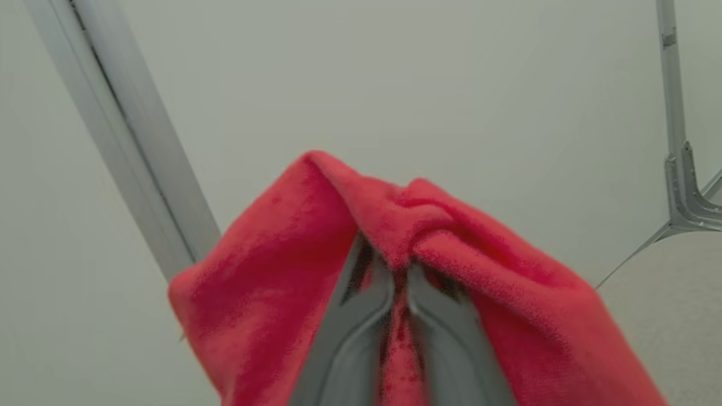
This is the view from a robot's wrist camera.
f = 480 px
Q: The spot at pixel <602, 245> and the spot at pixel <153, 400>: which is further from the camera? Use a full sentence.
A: Between the spot at pixel <153, 400> and the spot at pixel <602, 245>, the one that lies farther from the camera is the spot at pixel <602, 245>.
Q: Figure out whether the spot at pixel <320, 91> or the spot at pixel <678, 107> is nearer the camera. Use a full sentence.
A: Comparing the spot at pixel <678, 107> with the spot at pixel <320, 91>, the nearer to the camera is the spot at pixel <320, 91>.
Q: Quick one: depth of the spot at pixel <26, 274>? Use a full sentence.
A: Seen from the camera, the spot at pixel <26, 274> lies at a depth of 45.9 cm.
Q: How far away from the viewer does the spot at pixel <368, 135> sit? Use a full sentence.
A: From the lens, the spot at pixel <368, 135> is about 62.3 cm away.
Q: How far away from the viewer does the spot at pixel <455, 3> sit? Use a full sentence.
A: Along the camera's viewing axis, the spot at pixel <455, 3> is 66.6 cm out.
